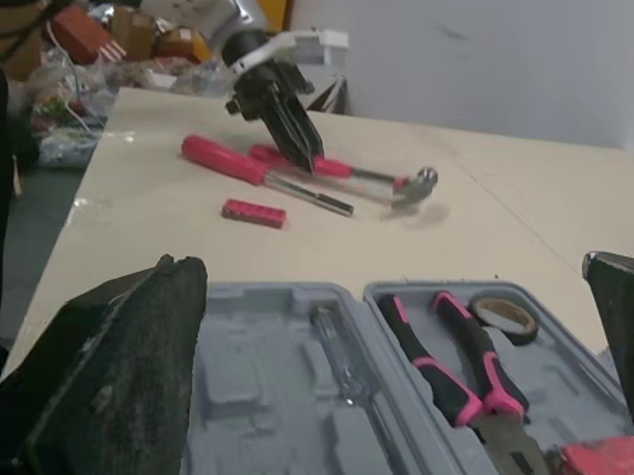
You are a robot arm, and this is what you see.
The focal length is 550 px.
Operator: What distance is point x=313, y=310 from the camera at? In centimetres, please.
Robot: 32.0
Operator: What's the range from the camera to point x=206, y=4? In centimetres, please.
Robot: 47.4
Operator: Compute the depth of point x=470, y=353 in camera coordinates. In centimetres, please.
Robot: 30.2
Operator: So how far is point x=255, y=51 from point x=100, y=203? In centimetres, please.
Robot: 18.6
